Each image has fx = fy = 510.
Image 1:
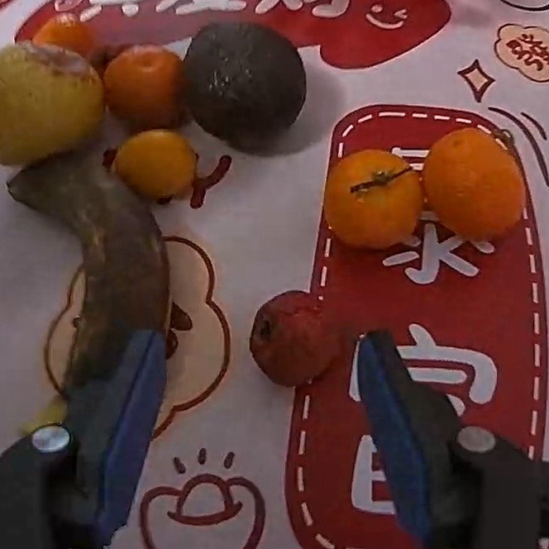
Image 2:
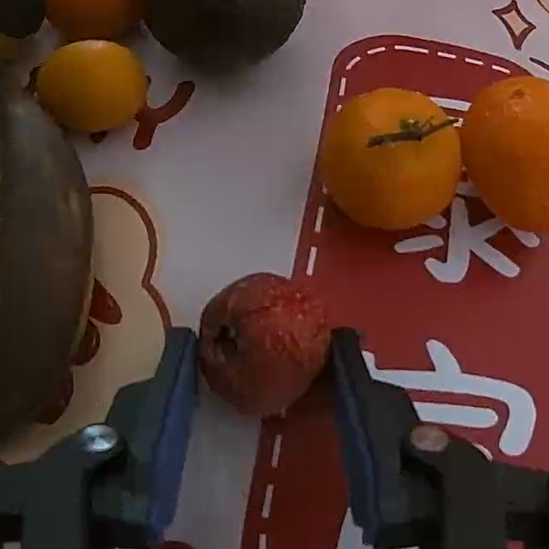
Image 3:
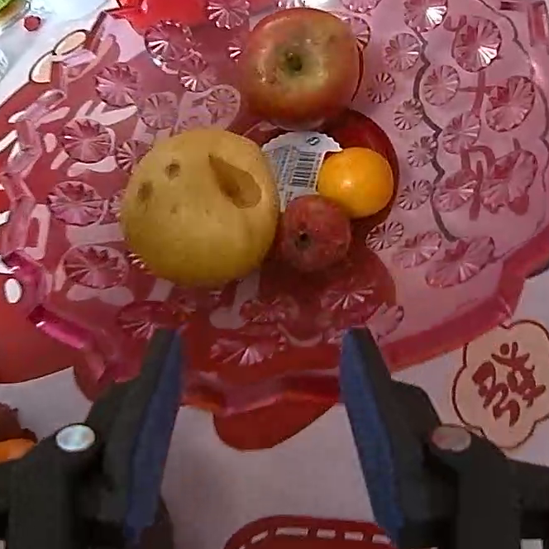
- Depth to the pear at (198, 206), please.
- 19.2cm.
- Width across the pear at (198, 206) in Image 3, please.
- 6.4cm.
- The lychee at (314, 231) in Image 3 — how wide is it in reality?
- 3.2cm.
